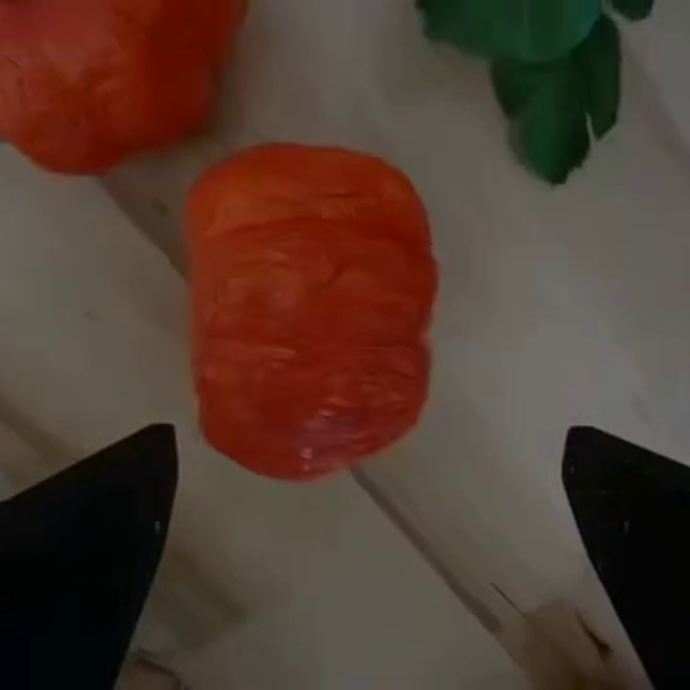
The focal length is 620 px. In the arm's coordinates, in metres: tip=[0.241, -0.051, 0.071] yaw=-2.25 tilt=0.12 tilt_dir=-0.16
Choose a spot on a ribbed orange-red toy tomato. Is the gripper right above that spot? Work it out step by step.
Ribbed orange-red toy tomato: at (307, 305)
Going straight down, the gripper lands at: (380, 421)
Gap right in the image ≈ -0.014 m
Gap up in the image ≈ 0.024 m
Image right, in the arm's axes = (cos(yaw), sin(yaw)) = (cos(-2.25), sin(-2.25)) = (-0.628, -0.778)
Image up, in the arm's axes = (-sin(yaw), cos(yaw)) = (0.778, -0.628)
Move = gap right × image right + gap up × image up = -0.014 × (-0.628, -0.778) + 0.024 × (0.778, -0.628) = (0.027, -0.004) m
New position = tip + move = (0.241, -0.051) + (0.027, -0.004) = (0.268, -0.055) m
Distance to move = √(0.027² + (-0.004)²) = 0.027 m
Lined up (within 0.02 m)? 0.027 ≥ 0.02, so no
